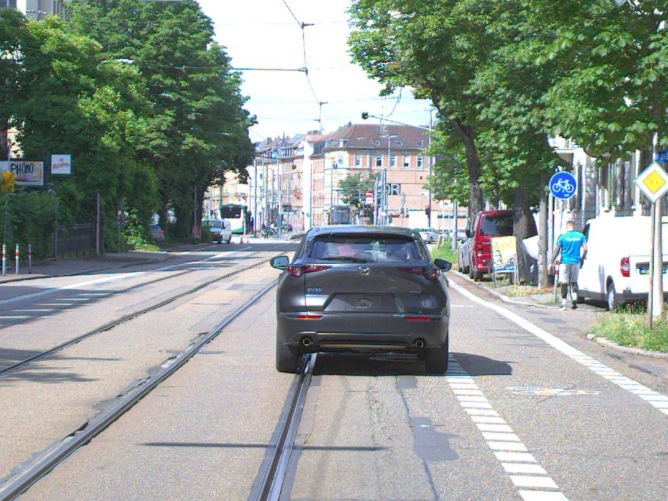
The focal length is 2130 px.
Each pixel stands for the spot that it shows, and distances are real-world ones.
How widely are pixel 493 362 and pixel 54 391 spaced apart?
709 centimetres

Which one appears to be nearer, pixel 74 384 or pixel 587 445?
pixel 587 445

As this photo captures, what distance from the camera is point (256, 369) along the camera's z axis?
74.0 ft

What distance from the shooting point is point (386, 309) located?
21.1m

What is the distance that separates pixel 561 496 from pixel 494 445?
2759 mm

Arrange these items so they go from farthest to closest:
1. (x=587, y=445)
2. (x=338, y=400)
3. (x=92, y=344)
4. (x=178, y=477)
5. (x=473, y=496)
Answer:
(x=92, y=344) > (x=338, y=400) > (x=587, y=445) > (x=178, y=477) > (x=473, y=496)

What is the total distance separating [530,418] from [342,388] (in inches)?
114

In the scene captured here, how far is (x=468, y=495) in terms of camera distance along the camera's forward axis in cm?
1229

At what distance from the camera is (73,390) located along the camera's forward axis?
63.0 feet

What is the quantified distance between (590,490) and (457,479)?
0.82m

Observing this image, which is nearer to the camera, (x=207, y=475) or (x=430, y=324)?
(x=207, y=475)

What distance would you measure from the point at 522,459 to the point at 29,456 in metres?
3.29

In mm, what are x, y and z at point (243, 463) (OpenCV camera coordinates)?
(-585, 1362, 13737)

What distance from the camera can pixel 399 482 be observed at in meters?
12.9

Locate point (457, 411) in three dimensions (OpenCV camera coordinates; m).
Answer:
(1.05, 1.34, 17.96)

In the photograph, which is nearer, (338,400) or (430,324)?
(338,400)

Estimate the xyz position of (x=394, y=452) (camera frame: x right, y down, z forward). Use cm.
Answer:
(41, 137, 1452)

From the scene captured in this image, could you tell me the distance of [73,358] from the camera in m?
23.9

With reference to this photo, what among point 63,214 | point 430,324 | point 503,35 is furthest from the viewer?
point 63,214

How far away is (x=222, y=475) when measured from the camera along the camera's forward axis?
42.9ft

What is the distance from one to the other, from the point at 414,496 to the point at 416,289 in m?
8.80

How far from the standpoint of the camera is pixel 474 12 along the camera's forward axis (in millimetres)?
48872

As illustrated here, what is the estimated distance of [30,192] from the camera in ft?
224
